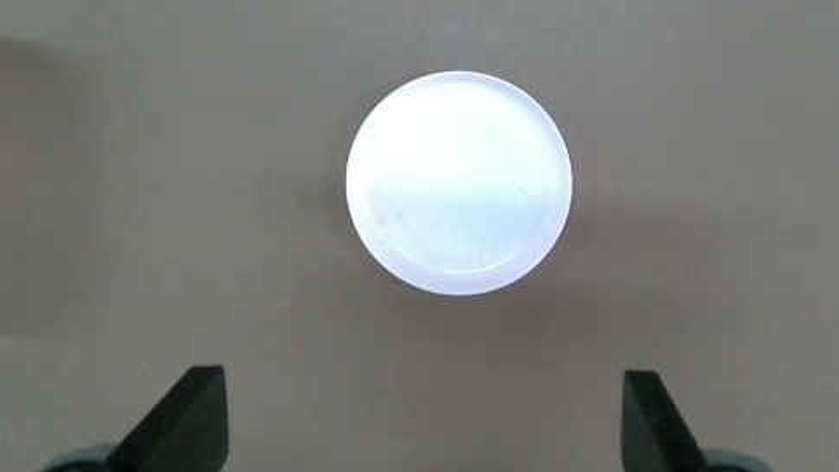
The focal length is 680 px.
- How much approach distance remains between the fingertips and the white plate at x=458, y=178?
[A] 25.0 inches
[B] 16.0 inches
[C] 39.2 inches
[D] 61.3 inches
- B
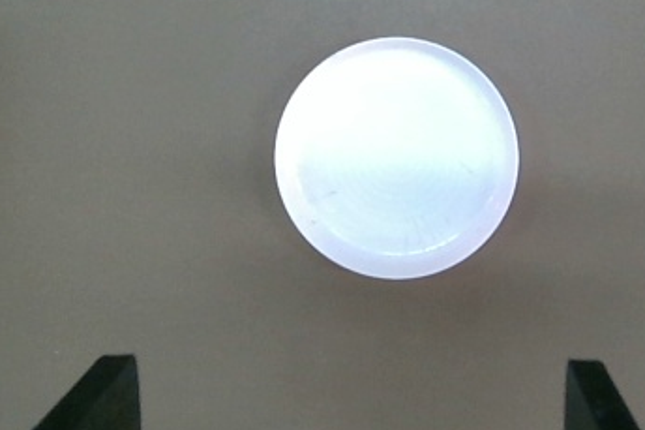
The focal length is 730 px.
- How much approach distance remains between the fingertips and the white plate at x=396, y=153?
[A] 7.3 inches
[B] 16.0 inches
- B
